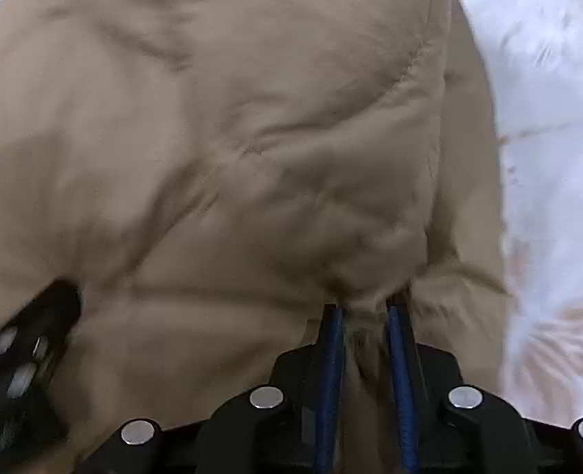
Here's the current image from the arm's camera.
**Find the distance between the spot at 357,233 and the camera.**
11.0 cm.

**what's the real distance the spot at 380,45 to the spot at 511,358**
12.2 cm.

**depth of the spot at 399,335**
9.8 cm.

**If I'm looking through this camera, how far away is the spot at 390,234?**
11.1 cm.

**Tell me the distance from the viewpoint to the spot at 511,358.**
14.2 cm.

